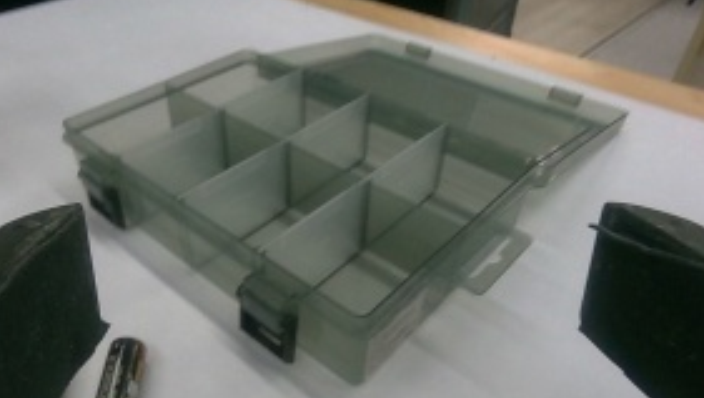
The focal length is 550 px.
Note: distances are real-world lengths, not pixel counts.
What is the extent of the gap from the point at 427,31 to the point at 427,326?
0.38 meters

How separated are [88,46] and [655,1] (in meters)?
3.28

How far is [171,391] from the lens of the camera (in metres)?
0.19

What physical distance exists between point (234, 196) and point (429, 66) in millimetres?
235

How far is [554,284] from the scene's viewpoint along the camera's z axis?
25.1 centimetres

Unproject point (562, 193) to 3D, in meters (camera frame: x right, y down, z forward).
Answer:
(0.114, -0.002, 0.310)

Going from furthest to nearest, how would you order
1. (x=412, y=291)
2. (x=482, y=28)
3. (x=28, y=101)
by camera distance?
(x=482, y=28), (x=28, y=101), (x=412, y=291)

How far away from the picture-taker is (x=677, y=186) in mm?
319

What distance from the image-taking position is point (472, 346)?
219 millimetres

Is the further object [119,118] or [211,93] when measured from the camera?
[211,93]

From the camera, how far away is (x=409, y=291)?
185 millimetres

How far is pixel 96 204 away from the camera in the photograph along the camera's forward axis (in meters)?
0.27

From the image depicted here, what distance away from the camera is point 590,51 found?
8.135ft

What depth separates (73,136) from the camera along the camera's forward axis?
257mm

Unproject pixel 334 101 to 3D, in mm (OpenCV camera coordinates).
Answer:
(-11, -55, 317)

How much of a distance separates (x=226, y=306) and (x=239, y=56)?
0.18 meters

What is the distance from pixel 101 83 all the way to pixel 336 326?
31.3 centimetres

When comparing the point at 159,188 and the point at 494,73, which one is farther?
the point at 494,73

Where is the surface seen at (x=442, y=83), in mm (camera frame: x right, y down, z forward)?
(64, -83, 410)

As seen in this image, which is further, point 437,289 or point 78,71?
point 78,71

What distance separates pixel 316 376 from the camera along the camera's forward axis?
203 millimetres

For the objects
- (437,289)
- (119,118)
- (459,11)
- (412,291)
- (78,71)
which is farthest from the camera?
(459,11)

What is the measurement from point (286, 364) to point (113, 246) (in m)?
0.11
